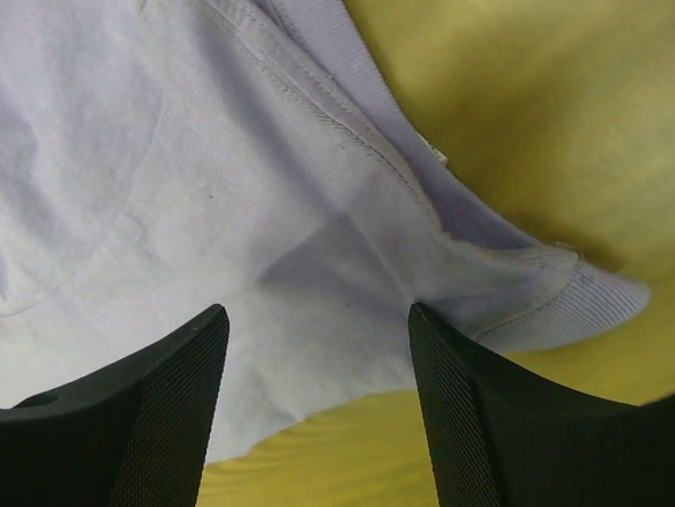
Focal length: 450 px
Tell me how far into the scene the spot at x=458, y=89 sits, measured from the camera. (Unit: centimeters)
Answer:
12.0 centimeters
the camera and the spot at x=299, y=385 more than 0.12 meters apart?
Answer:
yes
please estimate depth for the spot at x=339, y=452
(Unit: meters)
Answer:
0.189 meters
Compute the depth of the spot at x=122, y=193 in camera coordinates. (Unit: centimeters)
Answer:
16.6 centimeters
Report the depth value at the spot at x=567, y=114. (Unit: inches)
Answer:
4.5 inches
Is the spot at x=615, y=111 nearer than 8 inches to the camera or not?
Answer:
yes
